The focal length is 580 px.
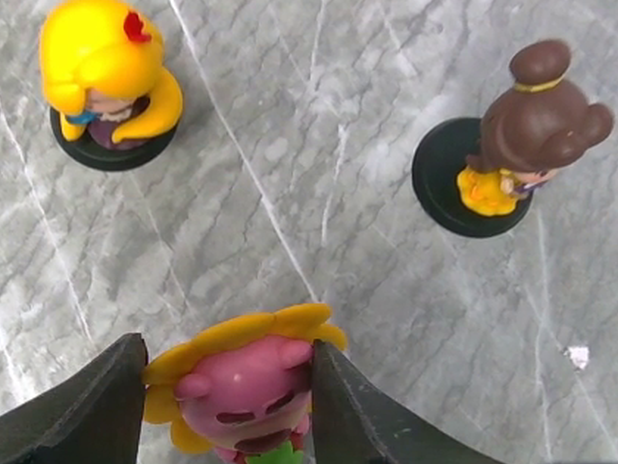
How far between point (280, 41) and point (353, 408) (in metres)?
0.169

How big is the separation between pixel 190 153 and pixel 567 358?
156 millimetres

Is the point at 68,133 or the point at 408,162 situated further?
the point at 408,162

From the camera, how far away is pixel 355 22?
23.4 centimetres

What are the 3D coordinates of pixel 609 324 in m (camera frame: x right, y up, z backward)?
(0.111, -0.035, -0.220)

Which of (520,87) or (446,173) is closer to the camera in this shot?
(520,87)

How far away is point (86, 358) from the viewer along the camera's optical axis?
0.622ft

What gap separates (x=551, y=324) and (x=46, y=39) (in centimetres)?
19.3

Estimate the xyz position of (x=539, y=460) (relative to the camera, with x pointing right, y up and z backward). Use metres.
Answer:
(0.081, -0.081, -0.205)

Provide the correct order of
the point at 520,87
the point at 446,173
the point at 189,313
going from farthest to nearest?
the point at 446,173 → the point at 189,313 → the point at 520,87

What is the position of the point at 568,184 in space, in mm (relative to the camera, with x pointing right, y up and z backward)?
(98, 17, -231)

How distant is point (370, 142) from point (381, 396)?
137mm

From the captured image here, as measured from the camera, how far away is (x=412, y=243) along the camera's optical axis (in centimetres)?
21.6

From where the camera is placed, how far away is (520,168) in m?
0.181

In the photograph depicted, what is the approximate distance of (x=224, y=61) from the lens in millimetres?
223

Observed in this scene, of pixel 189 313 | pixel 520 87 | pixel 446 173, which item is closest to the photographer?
pixel 520 87

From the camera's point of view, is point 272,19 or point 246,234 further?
point 272,19

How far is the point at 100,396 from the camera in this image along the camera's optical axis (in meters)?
0.095

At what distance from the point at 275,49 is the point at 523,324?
0.138 metres

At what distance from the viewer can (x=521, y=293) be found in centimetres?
21.8

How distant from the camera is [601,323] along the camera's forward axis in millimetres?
220

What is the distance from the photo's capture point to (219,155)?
0.214 meters

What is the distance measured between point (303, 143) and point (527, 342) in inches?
4.31
